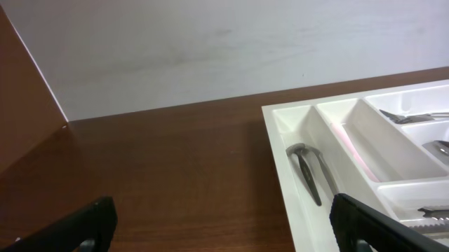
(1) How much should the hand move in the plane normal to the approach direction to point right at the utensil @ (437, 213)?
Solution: 8.4 in right / 4.2 in down
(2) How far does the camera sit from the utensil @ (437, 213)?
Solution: around 9.0 in
